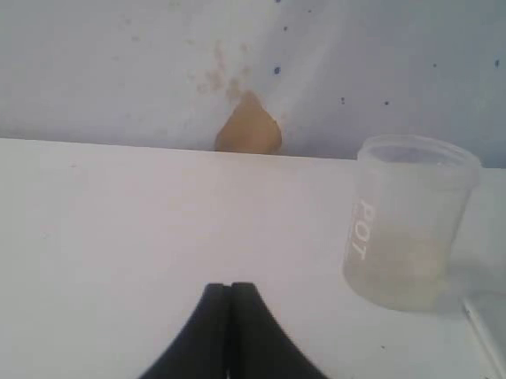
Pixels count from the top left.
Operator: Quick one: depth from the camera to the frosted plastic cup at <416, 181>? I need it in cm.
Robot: 33.8cm
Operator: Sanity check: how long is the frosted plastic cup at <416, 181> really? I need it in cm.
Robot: 15.3cm
